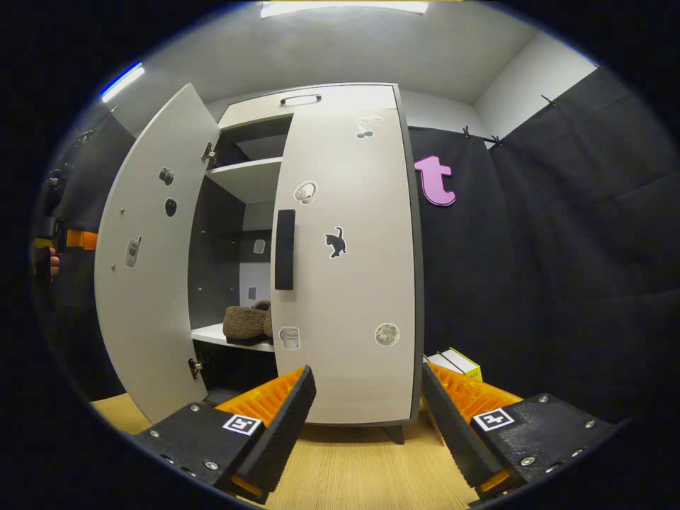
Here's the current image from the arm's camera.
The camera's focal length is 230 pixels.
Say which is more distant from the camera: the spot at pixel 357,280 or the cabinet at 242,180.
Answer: The cabinet at 242,180 is more distant.
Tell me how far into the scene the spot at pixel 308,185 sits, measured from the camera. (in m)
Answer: It's about 0.400 m away.
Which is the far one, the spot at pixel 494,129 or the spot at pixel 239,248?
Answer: The spot at pixel 494,129 is further away.
